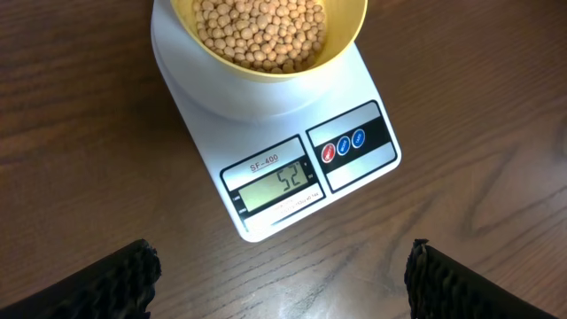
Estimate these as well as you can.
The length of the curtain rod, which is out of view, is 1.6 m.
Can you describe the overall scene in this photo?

A white digital scale sits on a brown wood-grain surface, with a yellow bowl of small, round, tan pieces resting on it. Two dark gripper fingers reach in from the bottom corners of the view.

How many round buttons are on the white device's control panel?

Three buttons

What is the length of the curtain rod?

1.6 m

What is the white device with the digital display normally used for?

It is normally used for weighing things, such as food ingredients.

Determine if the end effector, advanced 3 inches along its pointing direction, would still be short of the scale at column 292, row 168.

Yes

